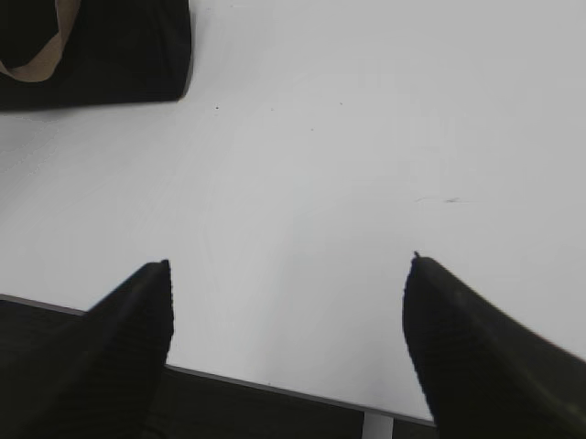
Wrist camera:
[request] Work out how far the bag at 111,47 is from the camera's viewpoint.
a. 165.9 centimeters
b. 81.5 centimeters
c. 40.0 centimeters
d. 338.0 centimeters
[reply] c
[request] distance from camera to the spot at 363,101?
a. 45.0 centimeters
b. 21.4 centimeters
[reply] a
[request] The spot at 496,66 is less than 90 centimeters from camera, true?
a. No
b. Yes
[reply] b
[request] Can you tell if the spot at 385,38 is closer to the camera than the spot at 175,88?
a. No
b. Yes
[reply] a
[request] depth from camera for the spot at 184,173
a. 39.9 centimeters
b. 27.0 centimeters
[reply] a
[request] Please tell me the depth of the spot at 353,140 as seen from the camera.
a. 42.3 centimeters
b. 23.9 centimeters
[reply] a
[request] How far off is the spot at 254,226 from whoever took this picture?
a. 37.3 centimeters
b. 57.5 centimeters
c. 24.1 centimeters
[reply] a
